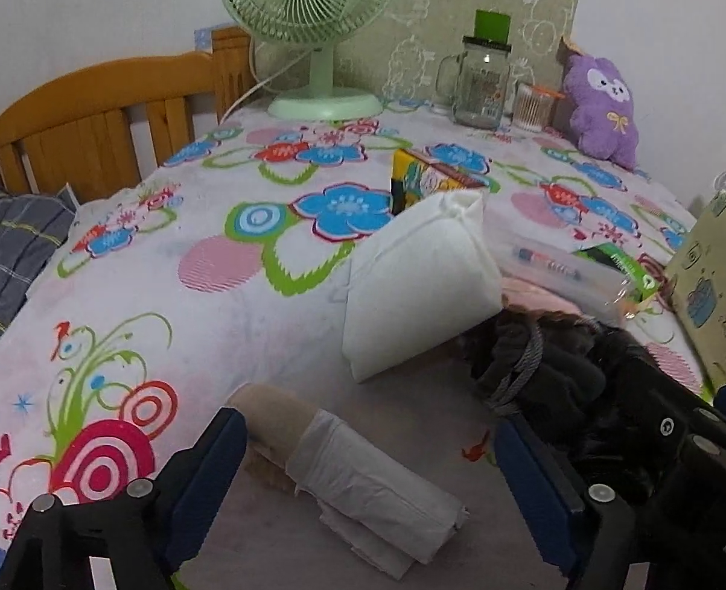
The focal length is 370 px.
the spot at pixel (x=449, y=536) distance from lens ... 97 millimeters.
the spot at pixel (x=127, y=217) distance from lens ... 261 millimeters.
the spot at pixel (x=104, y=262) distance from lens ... 218 millimeters.
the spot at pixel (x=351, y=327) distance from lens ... 162 millimeters.
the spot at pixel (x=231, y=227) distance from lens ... 250 millimeters.
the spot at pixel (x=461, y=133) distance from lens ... 460 millimeters.
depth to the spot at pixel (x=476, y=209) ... 171 millimeters.
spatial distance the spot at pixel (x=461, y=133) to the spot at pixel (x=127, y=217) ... 415 millimeters.
